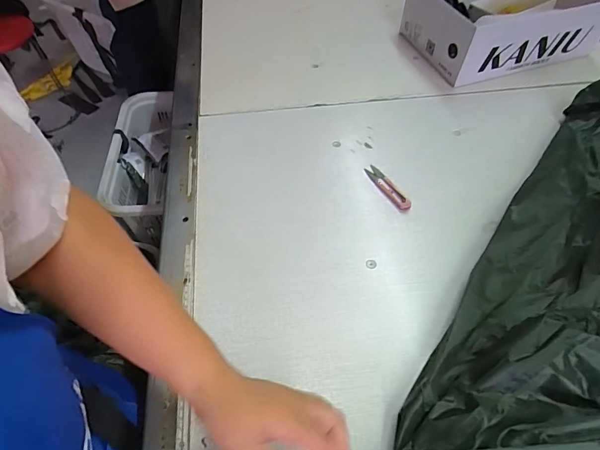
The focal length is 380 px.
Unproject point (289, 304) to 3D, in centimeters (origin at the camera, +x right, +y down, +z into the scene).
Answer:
(-1.4, 10.3, 49.5)

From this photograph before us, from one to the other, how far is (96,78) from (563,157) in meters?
2.151

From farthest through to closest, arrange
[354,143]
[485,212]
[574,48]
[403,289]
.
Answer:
[574,48], [354,143], [485,212], [403,289]

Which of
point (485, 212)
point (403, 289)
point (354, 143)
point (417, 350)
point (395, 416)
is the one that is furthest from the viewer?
point (354, 143)

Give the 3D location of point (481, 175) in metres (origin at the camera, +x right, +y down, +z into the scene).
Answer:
(0.299, -0.082, 0.634)

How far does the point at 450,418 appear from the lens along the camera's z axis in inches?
14.83

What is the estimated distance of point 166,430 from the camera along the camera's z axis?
1.332ft

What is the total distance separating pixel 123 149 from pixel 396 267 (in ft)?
3.724

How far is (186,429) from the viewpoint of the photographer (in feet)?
1.331

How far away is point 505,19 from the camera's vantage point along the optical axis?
75.3 centimetres

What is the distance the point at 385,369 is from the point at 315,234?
20.7 centimetres

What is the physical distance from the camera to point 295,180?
63.6cm

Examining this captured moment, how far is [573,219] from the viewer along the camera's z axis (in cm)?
56.2

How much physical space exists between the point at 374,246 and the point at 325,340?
155 millimetres

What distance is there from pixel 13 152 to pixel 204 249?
34.0cm

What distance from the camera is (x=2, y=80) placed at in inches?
8.38

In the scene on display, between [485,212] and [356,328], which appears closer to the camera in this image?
[356,328]

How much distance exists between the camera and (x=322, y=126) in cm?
70.4

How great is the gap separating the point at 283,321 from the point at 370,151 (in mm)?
348

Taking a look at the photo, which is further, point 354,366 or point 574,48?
point 574,48

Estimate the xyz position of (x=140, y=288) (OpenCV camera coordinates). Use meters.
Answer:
(-0.135, 0.054, 0.325)

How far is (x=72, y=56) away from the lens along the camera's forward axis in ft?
7.525
